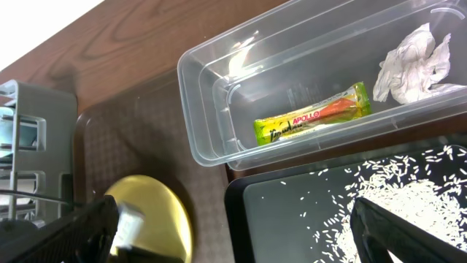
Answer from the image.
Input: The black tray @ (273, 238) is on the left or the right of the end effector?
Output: I'd say right.
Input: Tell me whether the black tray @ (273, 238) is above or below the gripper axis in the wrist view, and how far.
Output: 172 mm down relative to the gripper axis.
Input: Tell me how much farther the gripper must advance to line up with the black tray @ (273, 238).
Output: Approx. 139 mm.
